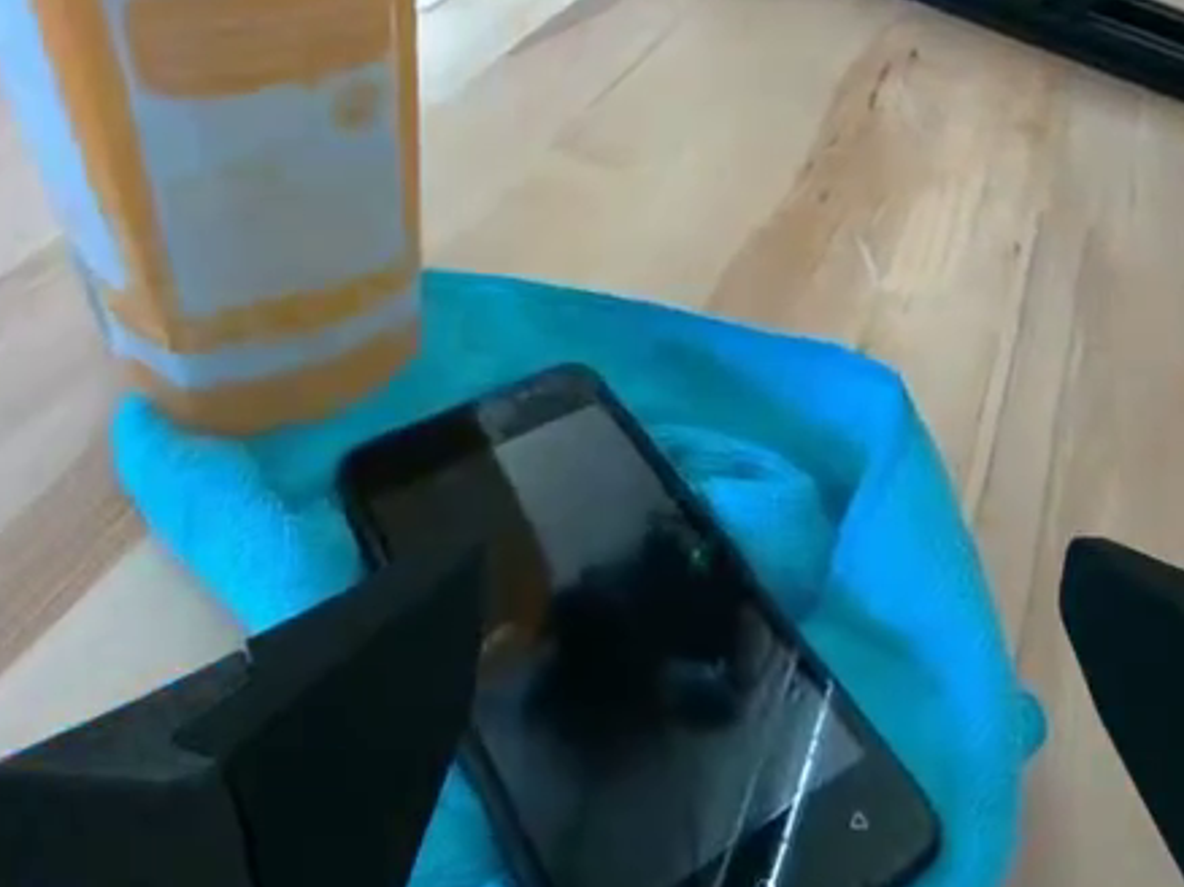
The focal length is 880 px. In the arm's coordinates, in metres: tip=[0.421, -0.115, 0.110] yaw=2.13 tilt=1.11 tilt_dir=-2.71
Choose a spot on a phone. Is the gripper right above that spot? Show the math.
Phone: pixel (682, 766)
Spot straight below the gripper: (647, 801)
Error right in the image ≈ 0.006 m
Error up in the image ≈ 0.007 m
Image right, in the arm's axes = (cos(yaw), sin(yaw)) = (cos(2.13), sin(2.13)) = (-0.531, 0.848)
Image up, in the arm's axes = (-sin(yaw), cos(yaw)) = (-0.848, -0.531)
Move = error right * image right + error up * image up = 0.006 * (-0.531, 0.848) + 0.007 * (-0.848, -0.531) = (-0.009, 0.001) m
Target = tip + move = (0.421, -0.115) + (-0.009, 0.001) = (0.412, -0.114) m
Distance to move = sqrt((-0.009)^2 + 0.001^2) = 0.009 m
Lined up (within 0.02 m)? 0.009 < 0.02, so yes
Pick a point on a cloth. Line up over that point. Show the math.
Cloth: pixel (785, 425)
Spot straight below the gripper: (647, 801)
Error right in the image ≈ 0.033 m
Error up in the image ≈ 0.101 m
Image right, in the arm's axes = (cos(yaw), sin(yaw)) = (cos(2.13), sin(2.13)) = (-0.531, 0.848)
Image up, in the arm's axes = (-sin(yaw), cos(yaw)) = (-0.848, -0.531)
Move = error right * image right + error up * image up = 0.033 * (-0.531, 0.848) + 0.101 * (-0.848, -0.531) = (-0.103, -0.026) m
Target = tip + move = (0.421, -0.115) + (-0.103, -0.026) = (0.318, -0.141) m
Distance to move = sqrt((-0.103)^2 + (-0.026)^2) = 0.106 m
Lined up before the move (within 0.02 m)? 0.106 >= 0.02, so no
